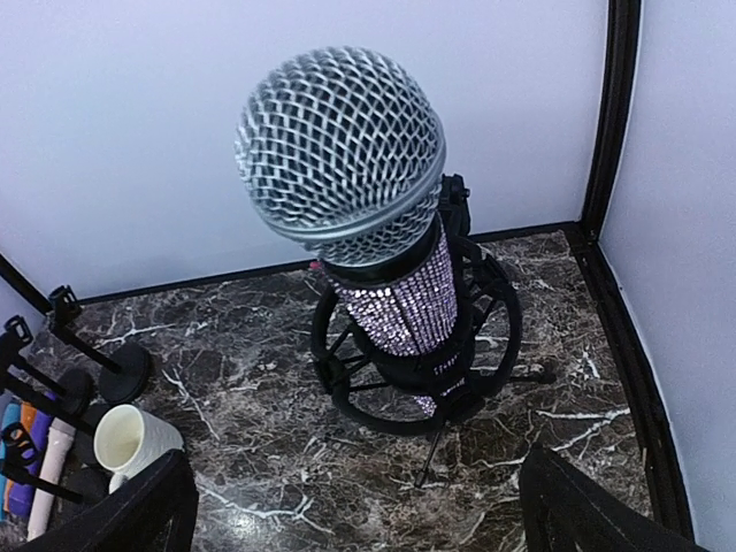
Prompt: how far is the white mug off the gripper centerline, left or right? Measure in centimetres. Positive means right.
Response: -25

Prompt: How should the jaws travel relative to themselves to get to the microphone at (340,150)? Measure in centimetres. Count right and down and forward as positive.
Response: [0, -8, 2]

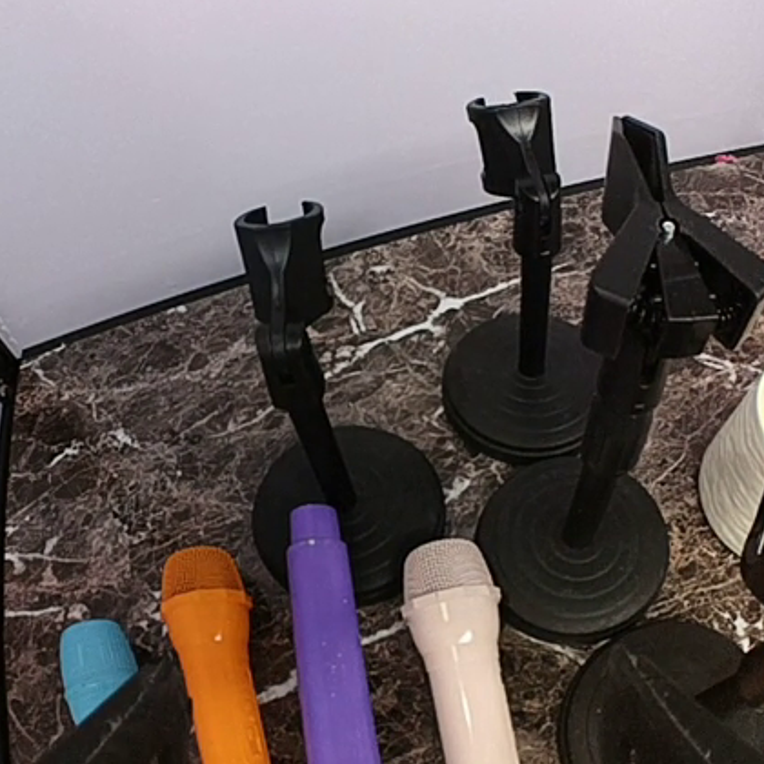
Prompt: how far is the stand at (573,541) off the gripper centerline, left or right? Measure in centimetres. Positive means right.
Response: 10

Prompt: How should the jaws travel relative to themselves to get to the purple microphone at (344,763)? Measure in centimetres. Positive means right and down and forward.
Response: [-2, 17, 8]

